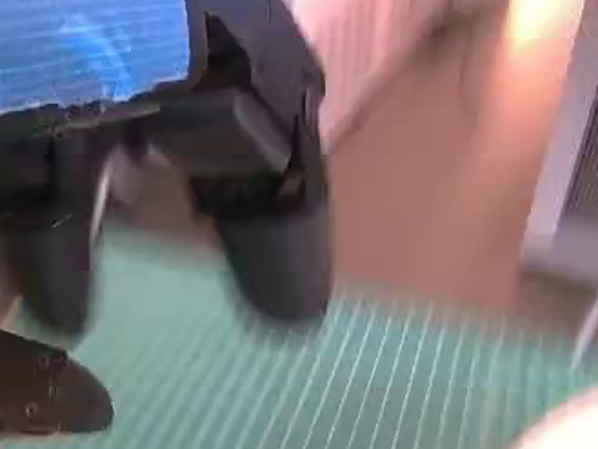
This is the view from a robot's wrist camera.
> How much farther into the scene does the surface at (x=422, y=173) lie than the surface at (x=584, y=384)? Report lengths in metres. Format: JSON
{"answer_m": 1.328}
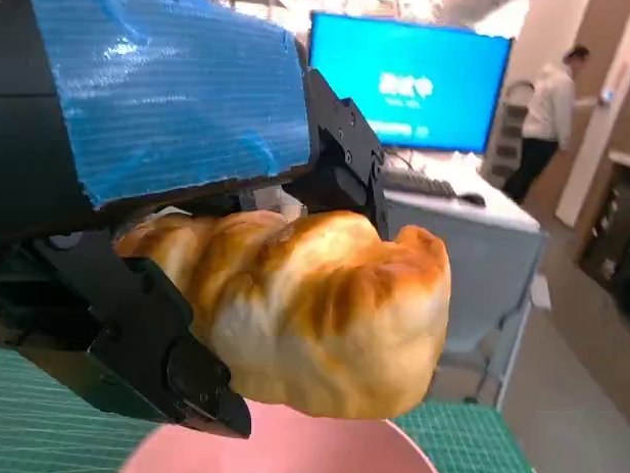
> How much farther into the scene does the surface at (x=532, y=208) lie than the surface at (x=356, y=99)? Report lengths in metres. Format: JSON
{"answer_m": 2.596}
